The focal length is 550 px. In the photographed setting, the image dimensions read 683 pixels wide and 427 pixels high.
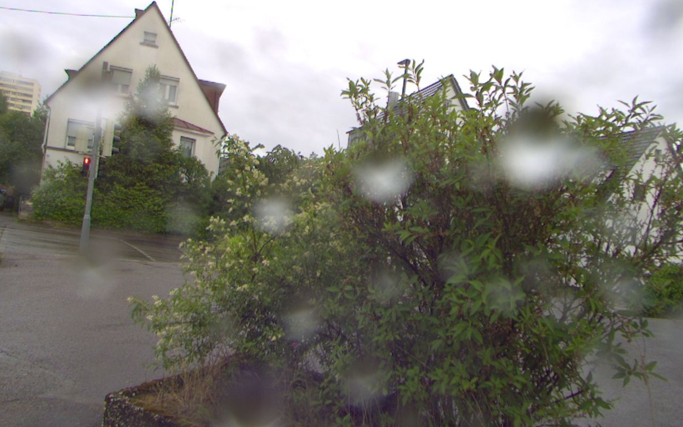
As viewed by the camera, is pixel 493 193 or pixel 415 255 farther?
pixel 415 255

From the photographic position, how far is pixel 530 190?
203cm

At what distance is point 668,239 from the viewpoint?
2296 millimetres

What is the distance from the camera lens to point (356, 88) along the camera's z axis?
2583 mm

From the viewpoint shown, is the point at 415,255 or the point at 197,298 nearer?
the point at 415,255

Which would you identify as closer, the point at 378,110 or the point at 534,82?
the point at 534,82

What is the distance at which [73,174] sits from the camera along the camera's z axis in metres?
23.2

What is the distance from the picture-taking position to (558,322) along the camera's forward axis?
7.47ft

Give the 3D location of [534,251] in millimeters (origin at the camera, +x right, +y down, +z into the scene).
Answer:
(751, 143, 2165)

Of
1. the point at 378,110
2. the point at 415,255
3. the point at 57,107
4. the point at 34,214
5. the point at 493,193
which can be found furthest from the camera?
the point at 57,107

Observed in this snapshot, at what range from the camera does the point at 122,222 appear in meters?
23.8

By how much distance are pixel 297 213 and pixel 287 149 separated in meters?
37.9

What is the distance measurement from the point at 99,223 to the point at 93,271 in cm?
1539

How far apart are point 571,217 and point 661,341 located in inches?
20.6

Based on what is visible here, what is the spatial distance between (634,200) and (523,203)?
2.57 feet

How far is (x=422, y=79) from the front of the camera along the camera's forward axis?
2461 mm

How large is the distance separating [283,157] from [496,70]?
1461 inches

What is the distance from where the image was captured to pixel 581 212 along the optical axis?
2.08 meters

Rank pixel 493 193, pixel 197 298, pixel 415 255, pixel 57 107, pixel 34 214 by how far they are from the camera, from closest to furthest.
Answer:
pixel 493 193 → pixel 415 255 → pixel 197 298 → pixel 34 214 → pixel 57 107

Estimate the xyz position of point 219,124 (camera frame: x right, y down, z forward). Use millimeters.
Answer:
(-6312, -4397, 28253)

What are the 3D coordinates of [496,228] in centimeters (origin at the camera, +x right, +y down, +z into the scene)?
(64, 6, 229)

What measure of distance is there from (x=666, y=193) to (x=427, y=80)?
106 cm

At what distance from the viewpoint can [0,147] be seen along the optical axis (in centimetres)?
2830
